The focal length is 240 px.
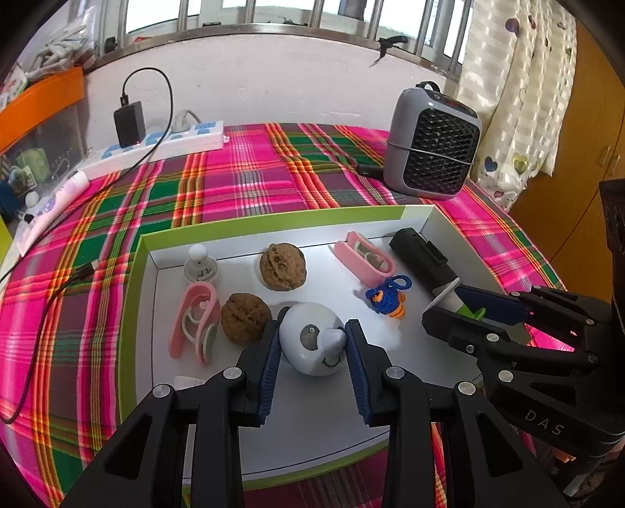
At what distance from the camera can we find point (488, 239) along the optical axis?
244 millimetres

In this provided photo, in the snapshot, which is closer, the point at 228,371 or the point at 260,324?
the point at 228,371

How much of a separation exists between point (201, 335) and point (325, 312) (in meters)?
0.07

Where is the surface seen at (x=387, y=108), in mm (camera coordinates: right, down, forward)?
(190, -402, 497)

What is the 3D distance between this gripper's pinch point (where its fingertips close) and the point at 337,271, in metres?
0.06

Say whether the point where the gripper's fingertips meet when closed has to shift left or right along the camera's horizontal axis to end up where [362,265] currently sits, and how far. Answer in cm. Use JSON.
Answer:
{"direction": "right", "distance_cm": 3.5}

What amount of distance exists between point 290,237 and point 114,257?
0.15m

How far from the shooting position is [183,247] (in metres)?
0.14

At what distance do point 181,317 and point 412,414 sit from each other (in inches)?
4.74

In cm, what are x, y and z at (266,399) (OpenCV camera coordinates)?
(-1.6, 4.7, 7.4)

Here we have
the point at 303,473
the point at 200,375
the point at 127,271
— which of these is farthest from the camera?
the point at 127,271

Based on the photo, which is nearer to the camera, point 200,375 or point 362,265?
point 200,375

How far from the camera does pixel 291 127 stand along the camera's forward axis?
0.39 meters

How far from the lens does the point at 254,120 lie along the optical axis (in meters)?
0.45

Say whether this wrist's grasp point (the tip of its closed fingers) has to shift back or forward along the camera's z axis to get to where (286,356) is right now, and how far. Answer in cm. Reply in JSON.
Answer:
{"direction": "back", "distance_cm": 2.2}

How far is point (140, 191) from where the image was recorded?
21.8 cm

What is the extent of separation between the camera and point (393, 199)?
25.7 centimetres

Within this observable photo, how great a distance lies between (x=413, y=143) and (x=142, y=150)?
349 millimetres

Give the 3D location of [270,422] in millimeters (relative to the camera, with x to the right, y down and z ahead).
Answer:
(-22, 80, 104)

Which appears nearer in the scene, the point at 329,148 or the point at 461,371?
the point at 461,371

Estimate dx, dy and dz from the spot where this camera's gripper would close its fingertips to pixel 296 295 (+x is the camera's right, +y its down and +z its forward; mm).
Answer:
(-10, -15, 26)

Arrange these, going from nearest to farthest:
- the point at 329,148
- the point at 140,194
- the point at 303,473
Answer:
the point at 303,473, the point at 140,194, the point at 329,148

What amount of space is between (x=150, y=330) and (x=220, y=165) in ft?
0.71

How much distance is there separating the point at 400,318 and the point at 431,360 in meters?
0.04

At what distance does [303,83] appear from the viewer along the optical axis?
413 mm

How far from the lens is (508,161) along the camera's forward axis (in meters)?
0.51

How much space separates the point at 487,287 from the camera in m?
0.15
